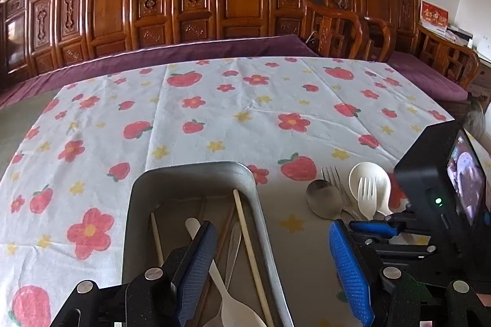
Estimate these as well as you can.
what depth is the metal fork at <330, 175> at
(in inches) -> 12.9 in, roughly.
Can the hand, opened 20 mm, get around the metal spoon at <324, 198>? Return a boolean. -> false
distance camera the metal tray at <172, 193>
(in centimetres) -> I'd say 26.0 cm.
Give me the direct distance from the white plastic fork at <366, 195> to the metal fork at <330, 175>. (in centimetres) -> My estimate is 6.0 cm.
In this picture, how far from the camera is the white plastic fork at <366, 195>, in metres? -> Somewhere near 0.284 m.
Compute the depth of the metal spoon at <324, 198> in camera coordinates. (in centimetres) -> It's 28.5 cm away.
